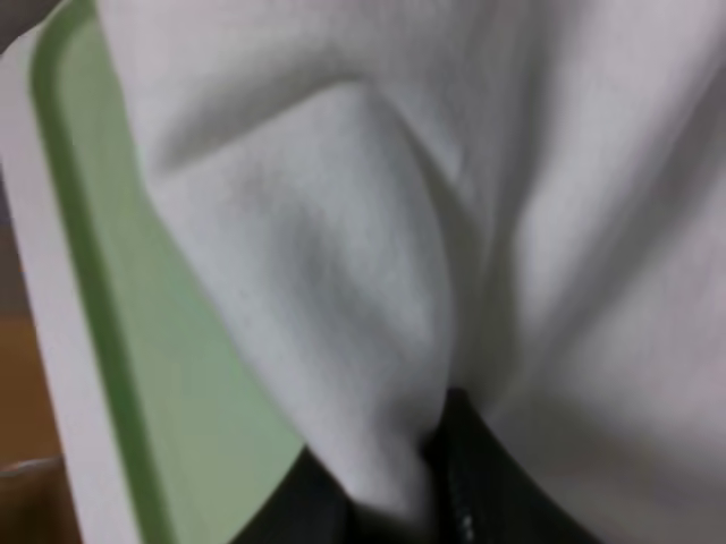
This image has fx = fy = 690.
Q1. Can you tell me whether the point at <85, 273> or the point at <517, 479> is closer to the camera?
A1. The point at <517, 479>.

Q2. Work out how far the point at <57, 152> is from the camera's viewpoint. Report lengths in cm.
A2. 29.8cm.

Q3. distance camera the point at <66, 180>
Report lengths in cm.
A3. 29.2cm.

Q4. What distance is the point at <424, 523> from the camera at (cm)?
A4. 9.5cm.

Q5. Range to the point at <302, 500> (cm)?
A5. 8.8cm.

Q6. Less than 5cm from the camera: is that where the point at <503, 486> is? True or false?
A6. False.

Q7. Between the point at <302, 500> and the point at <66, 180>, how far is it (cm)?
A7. 24.6cm.

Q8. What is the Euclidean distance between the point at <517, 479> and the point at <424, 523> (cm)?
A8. 1.5cm.

